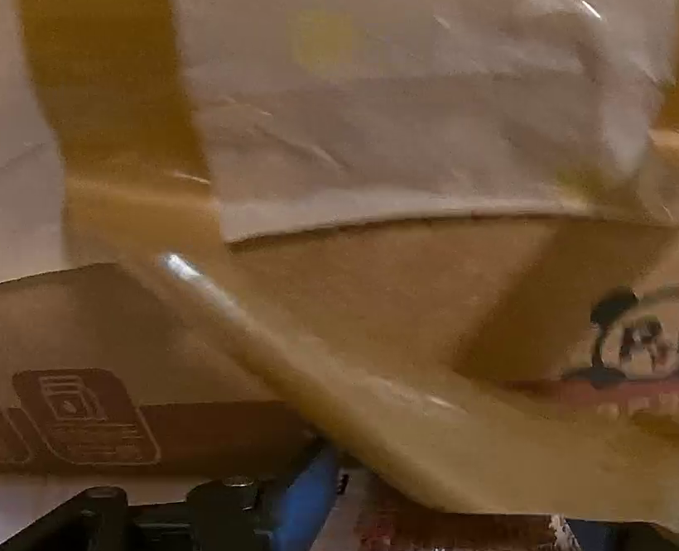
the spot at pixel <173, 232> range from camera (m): 0.108
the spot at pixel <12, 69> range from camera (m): 0.091
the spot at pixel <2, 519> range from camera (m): 0.167
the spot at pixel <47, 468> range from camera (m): 0.172
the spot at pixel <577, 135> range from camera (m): 0.099
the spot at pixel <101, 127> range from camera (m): 0.099
